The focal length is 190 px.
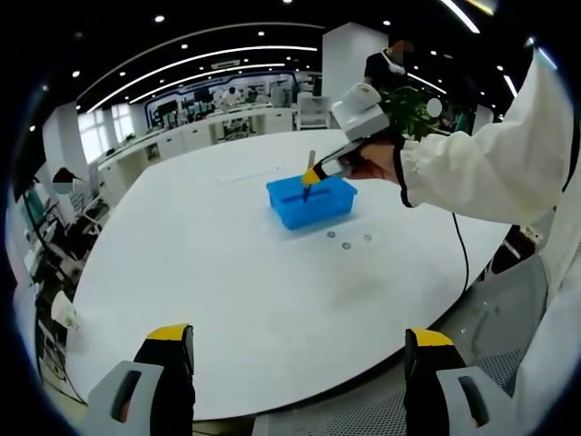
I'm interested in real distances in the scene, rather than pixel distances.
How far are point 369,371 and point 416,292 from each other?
0.149 meters

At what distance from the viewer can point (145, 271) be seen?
288 mm

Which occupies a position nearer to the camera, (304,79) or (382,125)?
(382,125)

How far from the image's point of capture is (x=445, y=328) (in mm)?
210

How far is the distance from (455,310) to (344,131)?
336 mm

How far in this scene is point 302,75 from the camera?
385.7 centimetres

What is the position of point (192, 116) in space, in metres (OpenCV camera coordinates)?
(-2.768, -3.001, 3.589)

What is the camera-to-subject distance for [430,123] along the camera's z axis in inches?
21.12

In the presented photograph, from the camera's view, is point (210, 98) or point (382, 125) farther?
point (210, 98)

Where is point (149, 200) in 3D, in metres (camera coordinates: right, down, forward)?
(-0.523, -0.121, 0.500)

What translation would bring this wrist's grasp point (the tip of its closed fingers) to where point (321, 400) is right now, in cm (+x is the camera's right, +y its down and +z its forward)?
(2.0, 13.4, 4.7)

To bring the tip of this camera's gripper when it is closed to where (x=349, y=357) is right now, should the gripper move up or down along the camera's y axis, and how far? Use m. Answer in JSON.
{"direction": "down", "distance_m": 0.092}

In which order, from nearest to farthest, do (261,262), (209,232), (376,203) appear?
(261,262) → (209,232) → (376,203)

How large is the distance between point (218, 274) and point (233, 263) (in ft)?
0.109

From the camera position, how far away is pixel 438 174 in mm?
189

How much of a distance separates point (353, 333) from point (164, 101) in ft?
19.455

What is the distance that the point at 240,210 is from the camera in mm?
427

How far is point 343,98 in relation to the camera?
207 millimetres

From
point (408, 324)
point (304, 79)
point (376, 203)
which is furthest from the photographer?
point (304, 79)

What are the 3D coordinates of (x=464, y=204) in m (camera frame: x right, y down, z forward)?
(0.206, -0.039, 0.176)

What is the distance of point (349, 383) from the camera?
176 mm

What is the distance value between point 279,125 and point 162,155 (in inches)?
65.94

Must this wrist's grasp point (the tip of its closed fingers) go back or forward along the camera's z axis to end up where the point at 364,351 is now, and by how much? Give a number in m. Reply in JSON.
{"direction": "forward", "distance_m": 0.086}

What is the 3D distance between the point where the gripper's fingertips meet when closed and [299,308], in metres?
0.144

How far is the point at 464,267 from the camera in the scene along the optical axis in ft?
0.941

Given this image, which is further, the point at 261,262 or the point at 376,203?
the point at 376,203

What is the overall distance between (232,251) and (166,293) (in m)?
0.147
